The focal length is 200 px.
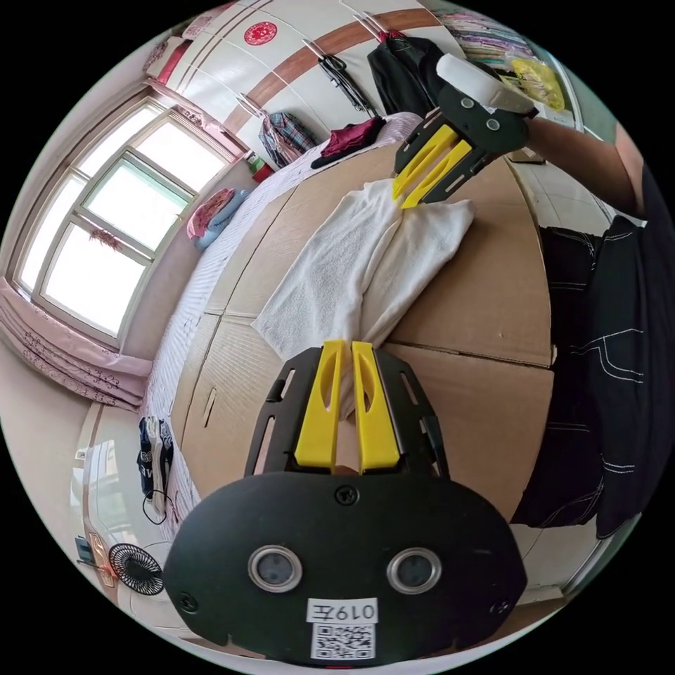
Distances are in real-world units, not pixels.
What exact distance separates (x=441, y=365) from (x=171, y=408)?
118.5cm

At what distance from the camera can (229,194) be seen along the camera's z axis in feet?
5.318

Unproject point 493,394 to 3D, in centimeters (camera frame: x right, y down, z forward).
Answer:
(16.3, 5.5, 16.9)

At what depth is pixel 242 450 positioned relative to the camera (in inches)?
13.43

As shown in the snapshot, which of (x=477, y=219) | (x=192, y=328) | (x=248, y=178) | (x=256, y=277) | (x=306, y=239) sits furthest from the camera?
(x=248, y=178)

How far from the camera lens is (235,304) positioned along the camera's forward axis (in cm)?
60.0

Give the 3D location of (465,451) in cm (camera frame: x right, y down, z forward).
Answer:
(13.1, 11.4, 16.5)

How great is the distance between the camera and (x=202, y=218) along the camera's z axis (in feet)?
4.961

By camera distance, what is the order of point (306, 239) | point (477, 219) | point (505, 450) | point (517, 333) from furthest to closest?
point (306, 239), point (477, 219), point (517, 333), point (505, 450)

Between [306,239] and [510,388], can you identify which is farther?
[306,239]

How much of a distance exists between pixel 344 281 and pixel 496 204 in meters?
0.310

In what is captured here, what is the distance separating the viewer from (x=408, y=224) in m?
0.272

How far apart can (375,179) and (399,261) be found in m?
0.376

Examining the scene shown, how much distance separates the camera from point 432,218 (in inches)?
10.15

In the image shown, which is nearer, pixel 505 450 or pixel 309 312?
pixel 505 450

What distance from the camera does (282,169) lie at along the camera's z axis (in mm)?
1354

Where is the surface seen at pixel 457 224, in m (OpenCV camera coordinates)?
(0.170, -0.171, 0.230)

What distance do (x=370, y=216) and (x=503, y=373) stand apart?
0.339 metres

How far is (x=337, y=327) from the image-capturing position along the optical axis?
276 mm

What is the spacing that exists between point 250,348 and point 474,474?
470mm

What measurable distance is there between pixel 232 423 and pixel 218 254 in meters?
1.407

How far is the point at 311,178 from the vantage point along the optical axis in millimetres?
738

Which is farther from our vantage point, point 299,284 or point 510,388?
point 299,284
